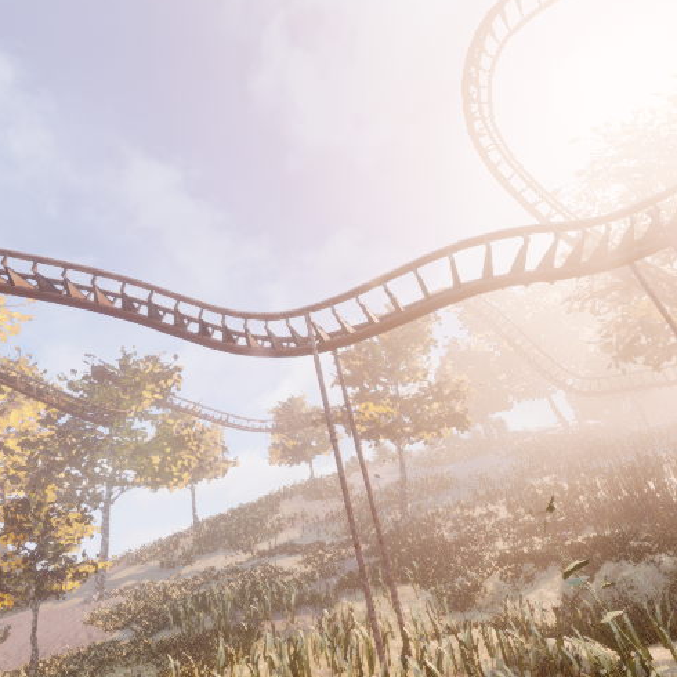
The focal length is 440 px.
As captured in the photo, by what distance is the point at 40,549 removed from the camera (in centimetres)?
1988

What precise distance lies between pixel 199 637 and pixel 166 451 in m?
24.5

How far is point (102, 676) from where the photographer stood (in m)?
16.0

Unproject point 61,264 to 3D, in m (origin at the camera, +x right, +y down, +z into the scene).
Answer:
(-8.83, -2.38, 13.66)

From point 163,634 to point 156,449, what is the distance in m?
21.8

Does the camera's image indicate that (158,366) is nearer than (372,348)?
No

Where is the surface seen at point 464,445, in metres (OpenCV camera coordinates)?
(18.18, 15.26, 65.78)

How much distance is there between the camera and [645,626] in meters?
11.5

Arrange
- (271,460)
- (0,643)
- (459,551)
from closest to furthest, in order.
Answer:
(459,551) → (0,643) → (271,460)

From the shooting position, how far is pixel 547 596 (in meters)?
15.9

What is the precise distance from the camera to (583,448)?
43.1 m

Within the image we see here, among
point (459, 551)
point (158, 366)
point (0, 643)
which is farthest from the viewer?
point (158, 366)

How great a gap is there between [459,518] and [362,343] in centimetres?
1395

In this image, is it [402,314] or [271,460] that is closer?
[402,314]

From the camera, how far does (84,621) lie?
27803mm

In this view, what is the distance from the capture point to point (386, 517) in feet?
125

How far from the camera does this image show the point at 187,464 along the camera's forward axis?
40.4 meters

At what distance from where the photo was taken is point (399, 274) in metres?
12.8

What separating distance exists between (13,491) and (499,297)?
71.0 m

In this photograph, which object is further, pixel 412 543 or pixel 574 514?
pixel 412 543

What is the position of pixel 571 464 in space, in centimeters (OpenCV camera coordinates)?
(1821, 979, 3605)

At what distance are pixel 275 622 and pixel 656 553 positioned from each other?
45.7 feet

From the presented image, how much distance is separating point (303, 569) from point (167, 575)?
1598 centimetres
